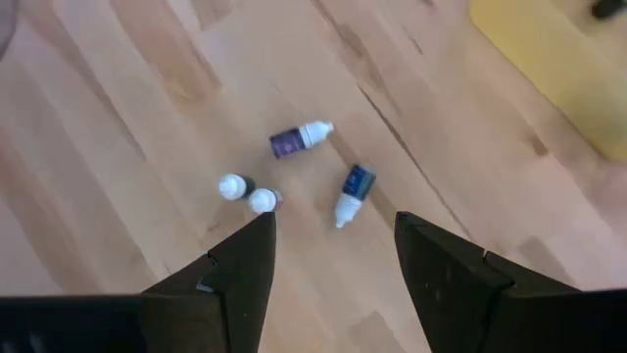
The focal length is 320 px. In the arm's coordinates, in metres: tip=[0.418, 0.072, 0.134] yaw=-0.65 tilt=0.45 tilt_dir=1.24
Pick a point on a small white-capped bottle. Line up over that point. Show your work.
Small white-capped bottle: at (301, 137)
Where the gripper would land: (351, 210)
Error right in the picture ≈ -0.037 m
Error up in the picture ≈ 0.054 m
Picture right, in the arm's axes = (cos(yaw), sin(yaw)) = (cos(-0.65), sin(-0.65)) = (0.796, -0.605)
Picture up, in the arm's axes = (-sin(yaw), cos(yaw)) = (0.605, 0.796)
Move = error right × picture right + error up × picture up = -0.037 × (0.796, -0.605) + 0.054 × (0.605, 0.796) = (0.003, 0.065) m
New position = tip + move = (0.418, 0.072) + (0.003, 0.065) = (0.421, 0.137) m
Distance to move = √(0.003² + 0.065²) = 0.065 m
Lined up before the move (within 0.02 m)? 0.065 ≥ 0.02, so no
